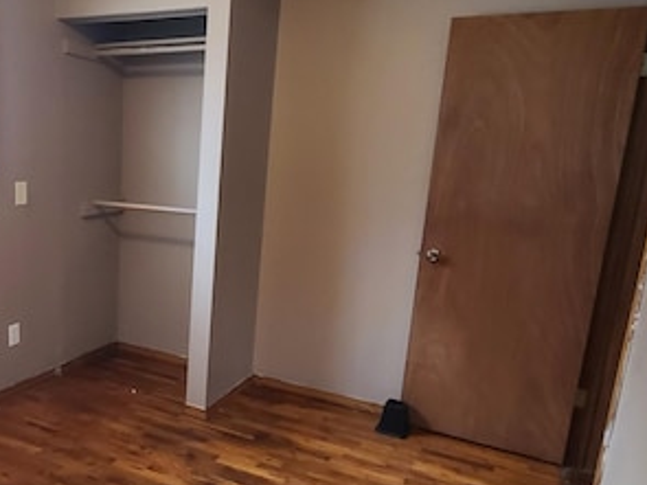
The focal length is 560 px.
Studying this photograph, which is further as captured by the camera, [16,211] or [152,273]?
[152,273]

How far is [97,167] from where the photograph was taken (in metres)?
3.38

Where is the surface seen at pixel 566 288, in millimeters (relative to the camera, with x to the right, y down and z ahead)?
(1083, 232, 3013)

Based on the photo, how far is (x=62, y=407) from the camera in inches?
111

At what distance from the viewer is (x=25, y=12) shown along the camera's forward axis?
2.72m

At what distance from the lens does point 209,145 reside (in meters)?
2.80

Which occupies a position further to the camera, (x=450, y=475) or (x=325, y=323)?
(x=325, y=323)

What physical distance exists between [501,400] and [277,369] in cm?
123

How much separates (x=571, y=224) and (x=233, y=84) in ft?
5.67

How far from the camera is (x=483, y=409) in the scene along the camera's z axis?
314 cm

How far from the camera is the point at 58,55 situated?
2.96m

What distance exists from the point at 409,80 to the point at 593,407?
1849 millimetres

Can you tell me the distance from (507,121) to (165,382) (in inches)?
92.3

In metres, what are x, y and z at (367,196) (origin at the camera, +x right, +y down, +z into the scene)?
(0.19, -0.25, 3.26)

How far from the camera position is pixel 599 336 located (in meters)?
3.03

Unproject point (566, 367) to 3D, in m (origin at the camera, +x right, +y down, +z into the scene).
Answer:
(1.11, 0.62, 3.05)

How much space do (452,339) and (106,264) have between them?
86.3 inches

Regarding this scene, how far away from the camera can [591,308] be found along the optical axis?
3004 millimetres

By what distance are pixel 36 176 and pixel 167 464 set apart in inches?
67.5

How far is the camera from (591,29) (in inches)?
113
